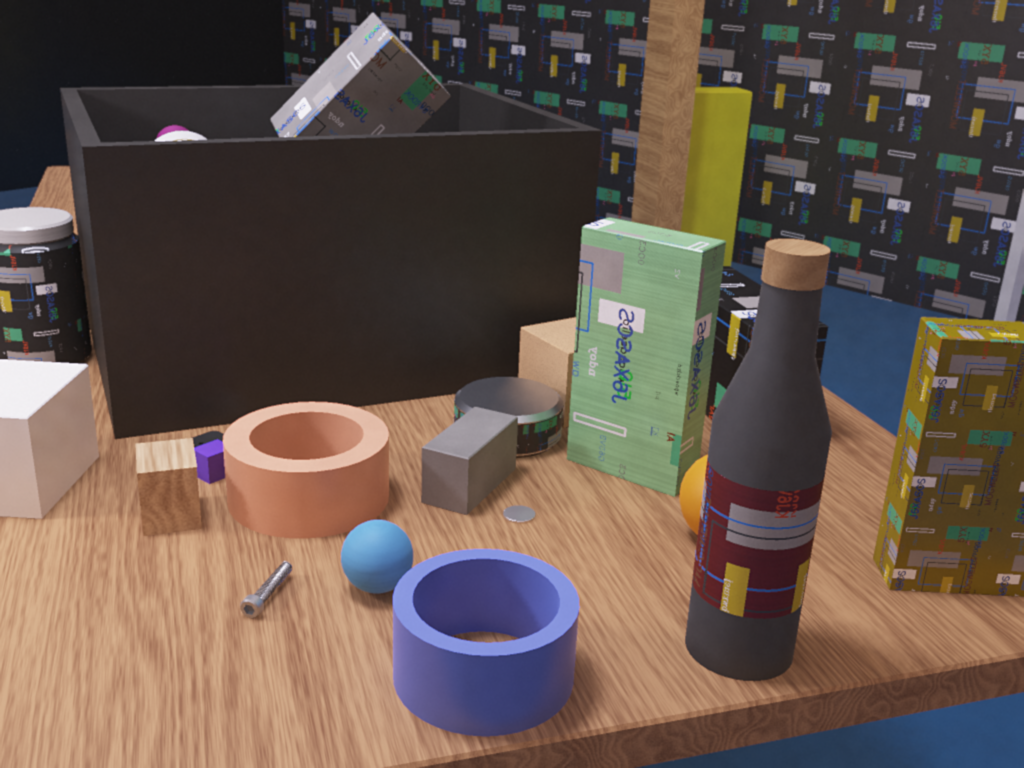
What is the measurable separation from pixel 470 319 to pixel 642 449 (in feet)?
0.687

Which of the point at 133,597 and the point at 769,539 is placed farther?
the point at 133,597

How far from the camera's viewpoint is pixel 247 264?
79.8 centimetres

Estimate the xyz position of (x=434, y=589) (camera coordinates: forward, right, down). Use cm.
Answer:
(57.5, -4.2, 11.1)

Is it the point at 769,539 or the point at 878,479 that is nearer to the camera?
the point at 769,539

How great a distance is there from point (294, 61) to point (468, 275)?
4298mm

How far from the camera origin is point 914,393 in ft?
2.071

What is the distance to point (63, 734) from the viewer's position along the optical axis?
1.677 ft

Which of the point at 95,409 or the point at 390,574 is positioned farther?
the point at 95,409

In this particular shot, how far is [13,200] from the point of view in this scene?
3.968 meters

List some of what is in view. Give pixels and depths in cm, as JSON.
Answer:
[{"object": "block", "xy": [168, 486], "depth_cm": 67.3}, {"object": "can", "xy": [521, 403], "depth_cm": 81.3}]

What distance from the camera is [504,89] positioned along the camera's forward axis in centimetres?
405.7

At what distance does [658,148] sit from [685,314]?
209.8 centimetres

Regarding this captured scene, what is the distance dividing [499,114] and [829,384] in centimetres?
177.7

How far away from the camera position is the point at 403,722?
0.529 m

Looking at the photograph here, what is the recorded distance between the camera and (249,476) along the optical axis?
0.677 metres

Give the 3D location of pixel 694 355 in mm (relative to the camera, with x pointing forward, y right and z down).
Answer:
(721, 124, -19)

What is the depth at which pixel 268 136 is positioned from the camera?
1.052 m
